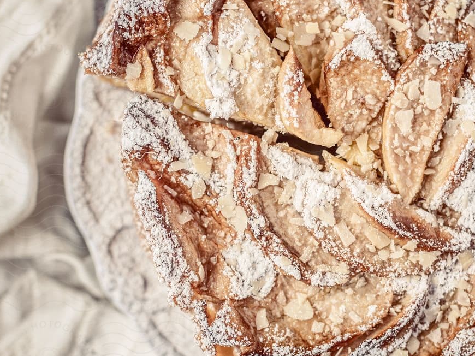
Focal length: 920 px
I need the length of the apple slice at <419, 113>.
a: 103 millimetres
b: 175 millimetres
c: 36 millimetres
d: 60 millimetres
d
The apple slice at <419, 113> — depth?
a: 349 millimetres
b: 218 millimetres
a
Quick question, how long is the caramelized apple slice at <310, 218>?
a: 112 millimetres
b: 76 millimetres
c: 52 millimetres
b
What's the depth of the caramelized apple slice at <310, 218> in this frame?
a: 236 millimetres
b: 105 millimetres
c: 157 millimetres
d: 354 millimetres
d
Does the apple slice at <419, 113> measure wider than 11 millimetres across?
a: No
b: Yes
b
